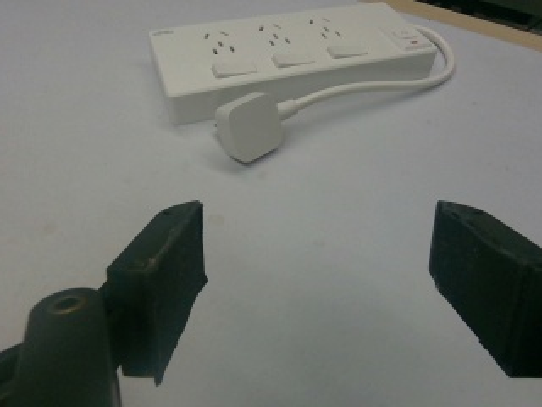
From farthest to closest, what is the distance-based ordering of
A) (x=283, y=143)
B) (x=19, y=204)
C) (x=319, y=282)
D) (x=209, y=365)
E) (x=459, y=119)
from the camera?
(x=459, y=119)
(x=283, y=143)
(x=19, y=204)
(x=319, y=282)
(x=209, y=365)

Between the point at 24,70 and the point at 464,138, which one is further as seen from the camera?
the point at 24,70

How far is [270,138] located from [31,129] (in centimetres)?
15.9

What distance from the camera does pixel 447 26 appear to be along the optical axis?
14.12 inches

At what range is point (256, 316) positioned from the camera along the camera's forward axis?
17.4cm

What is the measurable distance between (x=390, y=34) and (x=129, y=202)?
0.236m

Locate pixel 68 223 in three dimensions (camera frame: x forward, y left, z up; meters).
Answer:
(0.203, 0.110, -0.011)

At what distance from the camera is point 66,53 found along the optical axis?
304mm

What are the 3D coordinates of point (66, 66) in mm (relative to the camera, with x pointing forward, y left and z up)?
(293, 160, 107)

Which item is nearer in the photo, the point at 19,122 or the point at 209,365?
the point at 209,365

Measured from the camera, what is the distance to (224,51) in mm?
270

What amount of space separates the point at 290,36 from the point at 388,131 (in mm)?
108

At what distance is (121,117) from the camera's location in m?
0.258

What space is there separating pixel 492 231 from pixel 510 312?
0.018 m

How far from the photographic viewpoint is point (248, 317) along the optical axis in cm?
17.3

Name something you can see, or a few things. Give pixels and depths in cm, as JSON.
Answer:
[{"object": "strip", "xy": [290, 51], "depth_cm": 27.3}]

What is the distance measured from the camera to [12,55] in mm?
300

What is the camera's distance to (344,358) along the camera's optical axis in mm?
163
